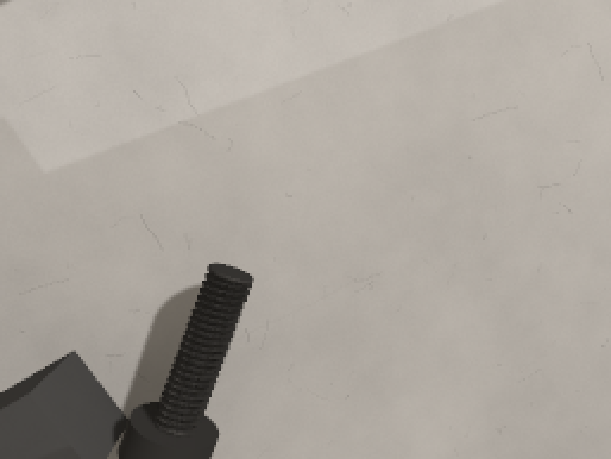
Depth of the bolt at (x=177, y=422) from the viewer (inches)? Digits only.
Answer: 8.6
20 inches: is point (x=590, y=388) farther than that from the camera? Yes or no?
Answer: no
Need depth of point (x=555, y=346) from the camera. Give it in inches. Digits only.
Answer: 9.2
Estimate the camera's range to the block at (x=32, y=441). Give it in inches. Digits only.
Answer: 8.0
